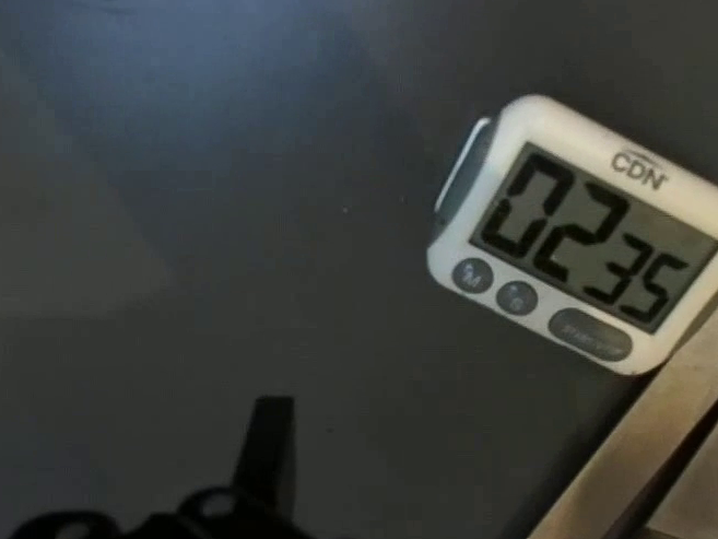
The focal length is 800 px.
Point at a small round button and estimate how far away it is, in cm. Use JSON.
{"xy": [514, 294], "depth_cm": 23.9}
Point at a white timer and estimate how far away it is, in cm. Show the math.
Pixel: (592, 242)
Endpoints: (453, 169), (708, 303)
Size in pixels = √((708 − 453)² + (303 − 169)²) = 288 px
Actual size ≈ 8.3 cm
Distance = focal length × actual size ÷ size in pixels = 800 × 8.3 ÷ 288 = 23.1 cm
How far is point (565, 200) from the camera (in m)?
0.226
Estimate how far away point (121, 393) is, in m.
0.310
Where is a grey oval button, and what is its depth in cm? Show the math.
Pixel: (577, 329)
Endpoints: (553, 316), (629, 354)
Size in pixels = √((629 − 553)² + (354 − 316)²) = 85 px
Actual size ≈ 2.7 cm
Distance = focal length × actual size ÷ size in pixels = 800 × 2.7 ÷ 85 = 25.4 cm
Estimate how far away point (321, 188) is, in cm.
26.2
